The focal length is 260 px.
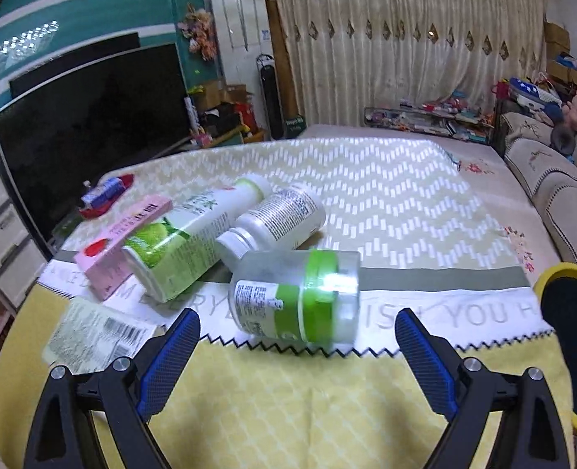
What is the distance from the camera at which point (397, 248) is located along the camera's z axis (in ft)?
0.659

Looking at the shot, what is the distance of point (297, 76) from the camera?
2.440 m

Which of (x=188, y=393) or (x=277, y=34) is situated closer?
(x=188, y=393)

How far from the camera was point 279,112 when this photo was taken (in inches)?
88.05

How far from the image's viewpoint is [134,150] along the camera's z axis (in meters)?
1.459

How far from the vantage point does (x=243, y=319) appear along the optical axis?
0.429 feet

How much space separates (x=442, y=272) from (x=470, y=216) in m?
0.091

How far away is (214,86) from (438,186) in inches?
81.71

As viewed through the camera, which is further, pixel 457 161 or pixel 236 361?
pixel 457 161

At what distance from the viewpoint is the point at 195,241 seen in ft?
0.584

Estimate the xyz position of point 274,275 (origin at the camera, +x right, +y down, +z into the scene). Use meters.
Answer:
(-0.007, 0.021, 0.132)

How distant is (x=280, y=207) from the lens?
0.190 meters

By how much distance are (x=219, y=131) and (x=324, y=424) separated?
2.078m

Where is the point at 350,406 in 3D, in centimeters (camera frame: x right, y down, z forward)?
(3.3, 9.4, 11.4)

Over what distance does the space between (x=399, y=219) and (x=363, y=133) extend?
2.153 metres

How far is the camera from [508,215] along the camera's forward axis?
0.964 metres

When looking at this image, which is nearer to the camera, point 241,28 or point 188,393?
point 188,393
